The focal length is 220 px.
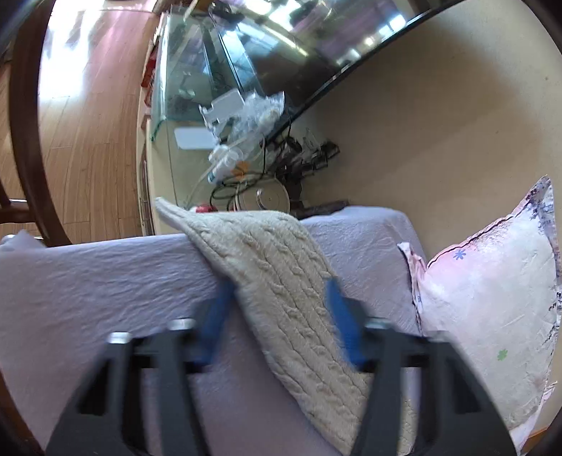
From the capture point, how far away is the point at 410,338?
67mm

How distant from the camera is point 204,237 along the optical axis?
0.389 ft

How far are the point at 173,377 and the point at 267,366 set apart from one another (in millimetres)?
83

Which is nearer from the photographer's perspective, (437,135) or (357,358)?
(357,358)

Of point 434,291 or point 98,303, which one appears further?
point 434,291

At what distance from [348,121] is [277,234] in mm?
497

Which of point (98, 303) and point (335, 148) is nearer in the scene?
point (98, 303)

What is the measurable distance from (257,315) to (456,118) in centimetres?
54.6

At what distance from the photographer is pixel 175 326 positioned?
0.072 metres

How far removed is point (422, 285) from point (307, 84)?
1.517 feet

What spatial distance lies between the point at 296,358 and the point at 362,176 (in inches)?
19.39

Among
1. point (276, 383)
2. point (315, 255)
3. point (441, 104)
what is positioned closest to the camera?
point (276, 383)

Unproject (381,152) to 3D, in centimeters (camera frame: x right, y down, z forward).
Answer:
(24.1, -18.3, 47.1)

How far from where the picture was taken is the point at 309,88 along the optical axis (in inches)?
16.52

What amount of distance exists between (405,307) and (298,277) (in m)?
0.210

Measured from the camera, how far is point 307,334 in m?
0.128

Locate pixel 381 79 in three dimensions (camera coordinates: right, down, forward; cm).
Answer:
(25.7, -37.9, 42.6)

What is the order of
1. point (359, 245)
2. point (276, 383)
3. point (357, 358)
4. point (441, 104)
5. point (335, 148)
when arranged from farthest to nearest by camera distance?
1. point (335, 148)
2. point (441, 104)
3. point (359, 245)
4. point (276, 383)
5. point (357, 358)

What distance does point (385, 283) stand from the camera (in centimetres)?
23.5

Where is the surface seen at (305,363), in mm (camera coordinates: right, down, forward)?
(15, 84, 119)

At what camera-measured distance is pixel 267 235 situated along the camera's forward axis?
142 mm

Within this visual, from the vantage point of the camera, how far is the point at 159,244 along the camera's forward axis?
10.6cm

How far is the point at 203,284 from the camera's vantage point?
0.114 metres
